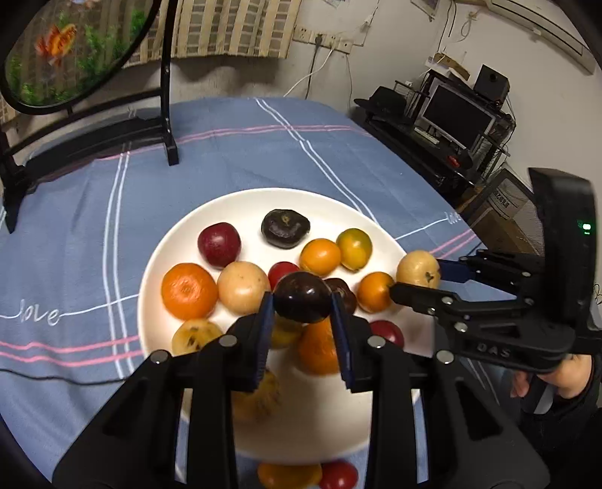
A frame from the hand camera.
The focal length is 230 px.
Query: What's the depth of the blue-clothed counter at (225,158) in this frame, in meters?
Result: Approximately 0.319 m.
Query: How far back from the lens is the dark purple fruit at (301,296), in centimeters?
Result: That's 10.6 cm.
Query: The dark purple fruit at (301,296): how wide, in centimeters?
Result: Just about 2.9 cm.
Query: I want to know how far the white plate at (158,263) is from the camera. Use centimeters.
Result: I'd estimate 16.1 cm.
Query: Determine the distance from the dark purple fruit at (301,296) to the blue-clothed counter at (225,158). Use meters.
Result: Approximately 0.282 m.
